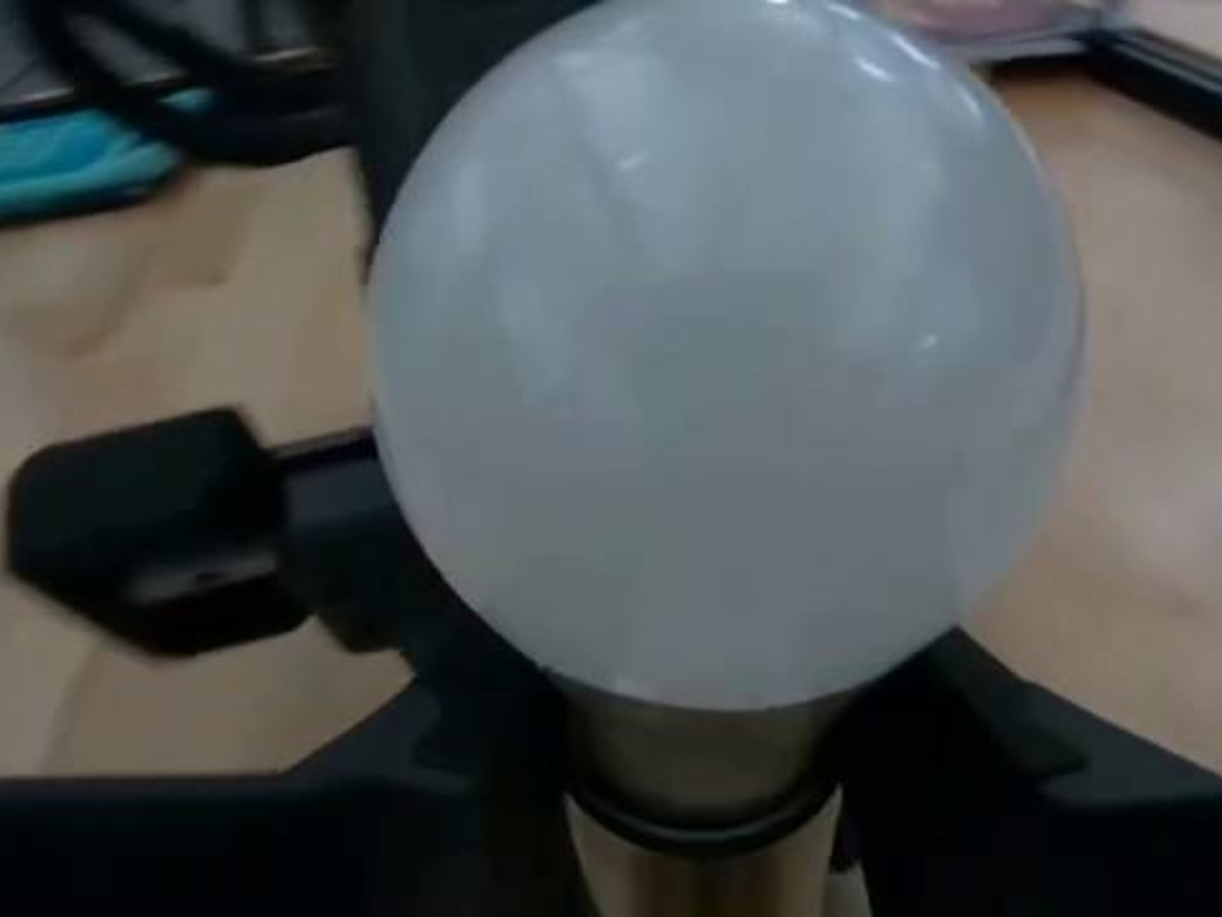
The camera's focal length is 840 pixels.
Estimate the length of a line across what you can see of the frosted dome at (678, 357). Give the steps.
Actual size ~ 5.6 cm
Edge pixels: (372, 357), (1083, 357)
Apparent size = 1083 - 372 = 711 px
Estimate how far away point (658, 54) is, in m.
0.062
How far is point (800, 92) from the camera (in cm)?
6.0
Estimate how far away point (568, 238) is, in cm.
6.0
